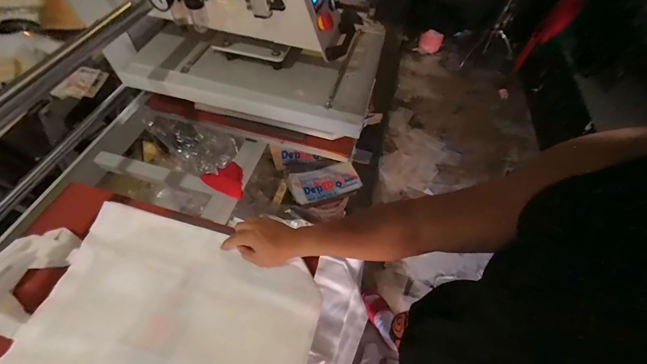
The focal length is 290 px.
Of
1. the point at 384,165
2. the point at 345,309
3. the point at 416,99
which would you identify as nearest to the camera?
the point at 345,309

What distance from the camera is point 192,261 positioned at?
566 mm

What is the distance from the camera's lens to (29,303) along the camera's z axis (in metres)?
0.52

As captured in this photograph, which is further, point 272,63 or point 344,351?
point 344,351

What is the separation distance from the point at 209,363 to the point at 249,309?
10.0 cm

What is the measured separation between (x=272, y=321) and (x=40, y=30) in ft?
4.29

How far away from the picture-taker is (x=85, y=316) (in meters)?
0.50

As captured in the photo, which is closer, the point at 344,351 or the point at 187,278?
the point at 187,278

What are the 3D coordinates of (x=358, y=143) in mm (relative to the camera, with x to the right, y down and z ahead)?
(226, -254, 1890)

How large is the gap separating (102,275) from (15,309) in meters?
0.15

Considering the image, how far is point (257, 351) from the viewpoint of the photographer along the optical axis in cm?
48.4

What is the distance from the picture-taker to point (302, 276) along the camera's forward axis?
547mm

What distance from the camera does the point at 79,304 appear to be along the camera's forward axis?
20.05 inches

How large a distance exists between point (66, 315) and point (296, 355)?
0.40 meters

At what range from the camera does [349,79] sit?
2.437 ft

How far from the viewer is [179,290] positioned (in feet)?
1.77

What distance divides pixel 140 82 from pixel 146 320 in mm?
554

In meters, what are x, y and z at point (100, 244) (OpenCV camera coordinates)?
(-0.429, 0.120, 0.555)

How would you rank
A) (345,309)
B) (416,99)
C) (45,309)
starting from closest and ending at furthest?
(45,309) → (345,309) → (416,99)

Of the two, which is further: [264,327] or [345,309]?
[345,309]

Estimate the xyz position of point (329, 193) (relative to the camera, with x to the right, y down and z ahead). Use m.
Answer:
(0.023, 0.045, 1.149)

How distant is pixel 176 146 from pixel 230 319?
2.079ft

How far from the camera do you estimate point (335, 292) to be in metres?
0.94
